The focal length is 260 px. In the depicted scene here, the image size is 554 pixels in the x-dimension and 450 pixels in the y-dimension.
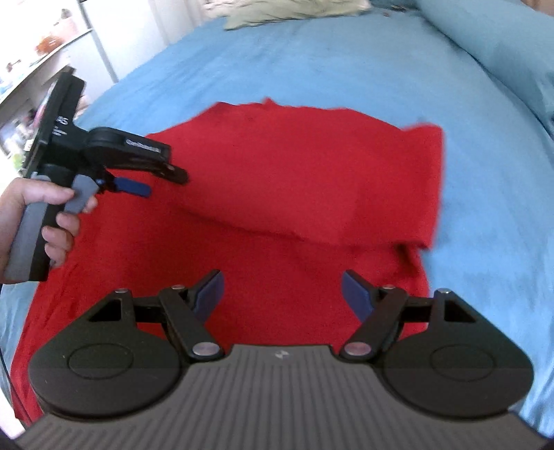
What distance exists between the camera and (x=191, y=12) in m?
1.137

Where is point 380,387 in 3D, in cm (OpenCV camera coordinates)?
(2.1, 3.5, 4.6)

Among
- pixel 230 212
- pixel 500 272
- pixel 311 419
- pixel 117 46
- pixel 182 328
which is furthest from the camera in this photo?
pixel 117 46

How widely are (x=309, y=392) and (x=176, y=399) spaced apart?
2.8cm

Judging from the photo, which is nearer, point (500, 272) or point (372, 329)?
point (372, 329)

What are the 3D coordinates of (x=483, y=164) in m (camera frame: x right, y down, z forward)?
(0.217, -0.067, 0.213)

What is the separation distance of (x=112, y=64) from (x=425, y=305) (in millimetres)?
1264

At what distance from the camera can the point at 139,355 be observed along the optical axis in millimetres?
52

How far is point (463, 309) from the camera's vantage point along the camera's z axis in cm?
7.0

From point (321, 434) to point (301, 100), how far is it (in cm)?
40.1

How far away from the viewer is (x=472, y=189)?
20.1cm

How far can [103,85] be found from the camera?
0.752 m

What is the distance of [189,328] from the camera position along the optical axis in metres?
0.068

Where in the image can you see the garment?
[277,180]

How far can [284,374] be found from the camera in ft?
0.170

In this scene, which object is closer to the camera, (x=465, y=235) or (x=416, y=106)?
(x=465, y=235)

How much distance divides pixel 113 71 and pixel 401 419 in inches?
49.94

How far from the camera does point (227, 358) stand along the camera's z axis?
2.21 inches
